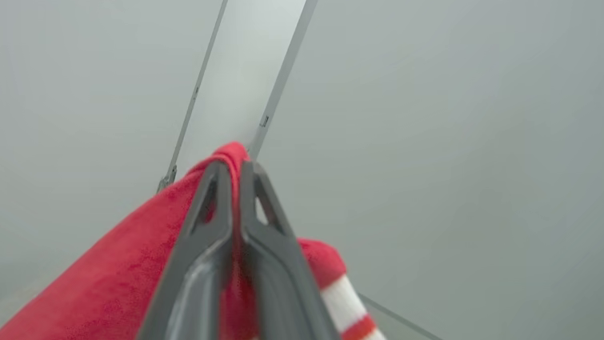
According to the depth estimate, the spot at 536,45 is 71.8 cm from the camera.
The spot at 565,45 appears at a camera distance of 70.9 cm.
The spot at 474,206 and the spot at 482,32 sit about 31.9 cm from each other.
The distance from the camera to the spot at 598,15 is 69.4 cm.
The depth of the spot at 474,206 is 77.2 cm.
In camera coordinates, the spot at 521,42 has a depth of 72.3 cm.
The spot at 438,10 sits 74.6 cm from the camera.
